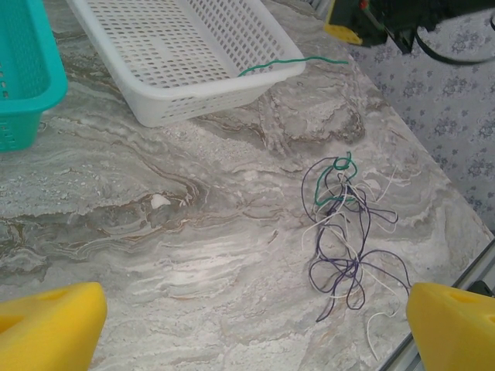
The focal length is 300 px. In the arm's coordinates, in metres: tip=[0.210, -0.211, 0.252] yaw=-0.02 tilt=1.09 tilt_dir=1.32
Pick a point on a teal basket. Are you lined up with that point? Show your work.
Teal basket: pixel (33, 80)
Where the gripper would land if it went straight down: (151, 358)
Error right in the image ~ -0.166 m
Error up in the image ~ 0.229 m
Image right, in the arm's axes = (cos(yaw), sin(yaw)) = (cos(-0.02), sin(-0.02)) = (1.000, -0.020)
Image up, in the arm's axes = (-sin(yaw), cos(yaw)) = (0.020, 1.000)
Move = error right * image right + error up * image up = -0.166 * (1.000, -0.020) + 0.229 * (0.020, 1.000) = (-0.161, 0.232) m
Goal = tip + move = (0.210, -0.211) + (-0.161, 0.232) = (0.049, 0.021) m
Length of the move = sqrt((-0.161)**2 + 0.232**2) = 0.282 m
Lined up (within 0.02 m)? 0.282 >= 0.02, so no
